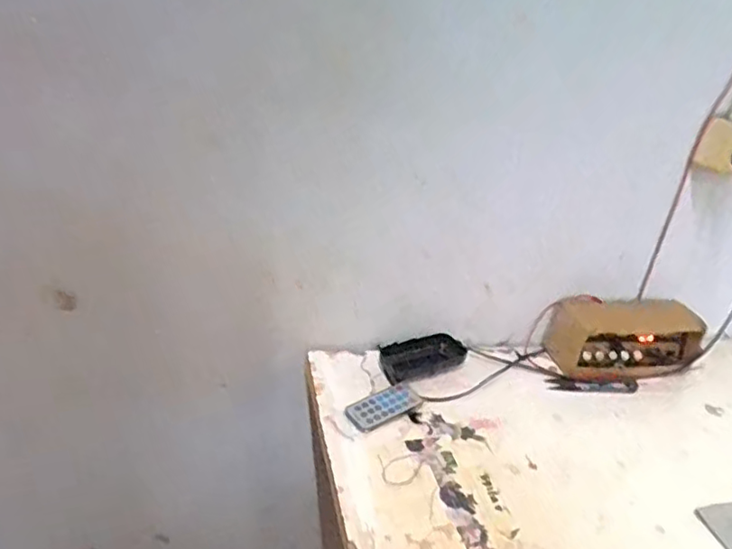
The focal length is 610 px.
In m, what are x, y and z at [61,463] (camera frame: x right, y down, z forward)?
(-0.395, 0.246, 0.788)

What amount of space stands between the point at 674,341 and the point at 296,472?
544mm

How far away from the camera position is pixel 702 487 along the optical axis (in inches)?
24.24

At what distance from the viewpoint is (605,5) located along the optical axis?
0.594 metres

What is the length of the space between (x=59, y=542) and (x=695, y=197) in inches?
37.65

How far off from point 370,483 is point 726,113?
1.891 ft

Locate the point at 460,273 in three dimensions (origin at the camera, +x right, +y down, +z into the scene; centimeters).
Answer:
(11.9, -0.2, 76.0)

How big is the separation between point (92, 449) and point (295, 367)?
0.934 feet

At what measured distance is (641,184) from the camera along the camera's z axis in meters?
0.741

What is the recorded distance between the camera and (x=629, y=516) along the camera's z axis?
57.2 centimetres

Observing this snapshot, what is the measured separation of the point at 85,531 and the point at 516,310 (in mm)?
663

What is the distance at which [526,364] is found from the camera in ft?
2.520

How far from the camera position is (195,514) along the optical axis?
869mm

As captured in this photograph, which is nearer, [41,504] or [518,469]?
[518,469]

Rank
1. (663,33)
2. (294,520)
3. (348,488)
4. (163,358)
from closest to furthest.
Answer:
(348,488) < (663,33) < (163,358) < (294,520)

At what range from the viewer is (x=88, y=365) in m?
0.712

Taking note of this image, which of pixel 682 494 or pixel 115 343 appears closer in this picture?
pixel 682 494

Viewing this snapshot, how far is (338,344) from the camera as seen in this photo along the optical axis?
77.4 centimetres

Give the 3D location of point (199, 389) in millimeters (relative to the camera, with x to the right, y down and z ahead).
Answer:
(-212, 146, 771)

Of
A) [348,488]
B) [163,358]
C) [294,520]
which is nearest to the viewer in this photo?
[348,488]

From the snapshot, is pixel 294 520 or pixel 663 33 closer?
pixel 663 33

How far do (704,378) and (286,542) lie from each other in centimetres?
62.7

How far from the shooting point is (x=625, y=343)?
0.769m
